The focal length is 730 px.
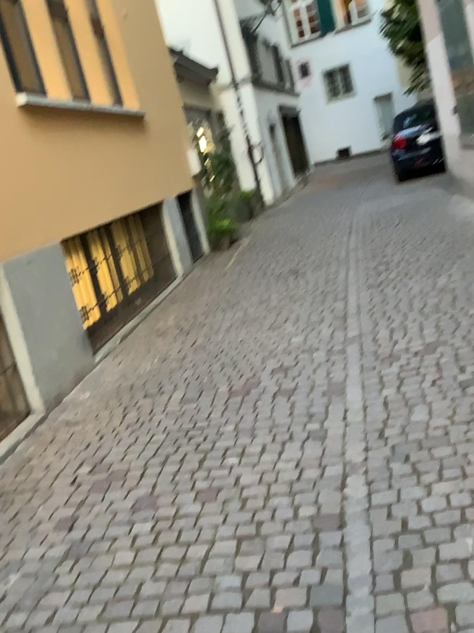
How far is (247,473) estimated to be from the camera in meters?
3.22

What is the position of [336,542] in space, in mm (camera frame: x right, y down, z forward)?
(344, 777, 2570)

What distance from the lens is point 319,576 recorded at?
2404 millimetres

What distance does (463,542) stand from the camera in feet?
7.82

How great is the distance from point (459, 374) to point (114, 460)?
180cm

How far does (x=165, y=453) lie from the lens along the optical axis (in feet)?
11.9

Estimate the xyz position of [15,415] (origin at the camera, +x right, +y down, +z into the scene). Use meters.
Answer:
(-1.38, 0.62, 4.56)

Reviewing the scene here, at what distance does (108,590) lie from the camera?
257 centimetres

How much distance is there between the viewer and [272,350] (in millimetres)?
4982

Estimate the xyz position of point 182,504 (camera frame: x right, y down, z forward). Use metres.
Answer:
(-0.22, 0.78, 3.07)

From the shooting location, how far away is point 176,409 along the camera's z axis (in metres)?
4.23

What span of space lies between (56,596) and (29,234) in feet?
9.27

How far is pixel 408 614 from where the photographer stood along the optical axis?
2131 millimetres

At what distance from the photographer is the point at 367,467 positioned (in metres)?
3.05
